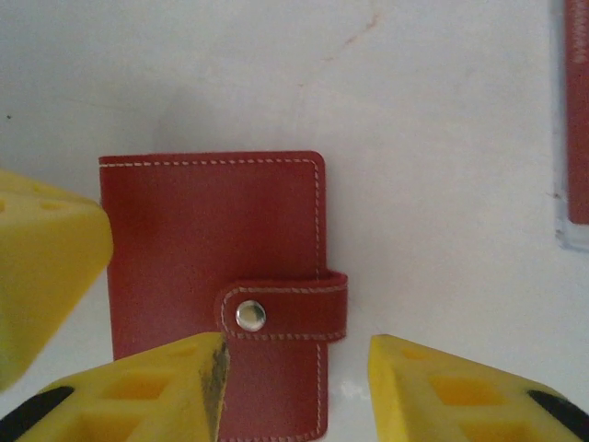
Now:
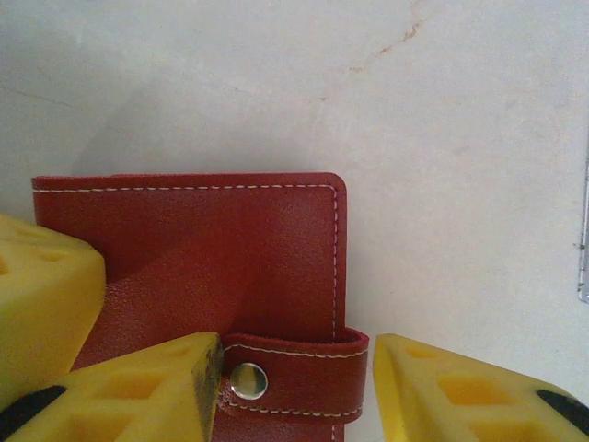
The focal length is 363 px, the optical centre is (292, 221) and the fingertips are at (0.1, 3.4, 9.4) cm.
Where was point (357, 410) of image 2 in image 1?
[339, 332]
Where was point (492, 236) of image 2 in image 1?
[465, 190]
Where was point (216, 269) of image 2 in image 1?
[225, 226]
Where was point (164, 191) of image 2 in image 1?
[186, 165]
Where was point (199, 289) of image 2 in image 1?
[211, 242]
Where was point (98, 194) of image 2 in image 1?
[138, 165]
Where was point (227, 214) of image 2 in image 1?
[233, 183]
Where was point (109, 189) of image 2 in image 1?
[147, 163]
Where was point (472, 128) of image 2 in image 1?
[436, 96]
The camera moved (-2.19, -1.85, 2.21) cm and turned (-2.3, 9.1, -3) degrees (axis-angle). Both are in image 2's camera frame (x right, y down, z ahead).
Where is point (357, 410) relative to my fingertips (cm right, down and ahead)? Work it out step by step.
Match in image 1: (339, 332)
Lens distortion: small
Corrected for the turn = (339, 332) rotated by (2.3, -9.1, 3) degrees = (276, 316)
Parallax in y = 316 - 410 = -94 px
Pixels from centre = 316 - 221 = 95 px
Depth = (focal length · move down - pixels from centre · move ahead) / parallax = (363 · (-1.85) - 95 · 2.21) / (-94) = (-671.55 - 209.95) / (-94) = -881.5 / (-94) = 9.4 cm
Right of the camera = (x - centre x) · depth / focal length = (357 - 292) · 9.4 / 363 = 1.7 cm
Down from the camera = (y - centre y) · depth / focal length = (410 - 221) · 9.4 / 363 = 4.9 cm
From the fingertips = (right, down, depth) - fingertips = (1.7, 4.9, 9.4) - (0.1, 3.4, 9.4) = (1.6, 1.5, 0.0) cm
Between the fingers? maybe
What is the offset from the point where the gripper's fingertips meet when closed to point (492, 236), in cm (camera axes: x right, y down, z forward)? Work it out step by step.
Match in image 1: (465, 190)
Lens distortion: small
Corrected for the turn = (465, 190) rotated by (2.3, -9.1, 3) degrees = (401, 185)
Parallax in x = 401 - 492 = -91 px
Pixels from centre = 401 - 292 = 109 px
Depth = (focal length · move right - pixels from centre · move ahead) / parallax = (363 · (-2.19) - 109 · 2.21) / (-91) = (-794.97 - 240.89) / (-91) = -1035.86 / (-91) = 11.4 cm
Right of the camera = (x - centre x) · depth / focal length = (492 - 292) · 11.4 / 363 = 6.3 cm
Down from the camera = (y - centre y) · depth / focal length = (236 - 221) · 11.4 / 363 = 0.5 cm
From the fingertips = (right, down, depth) - fingertips = (6.3, 0.5, 11.4) - (0.1, 3.4, 9.4) = (6.2, -2.9, 2.0) cm
Between the fingers? no
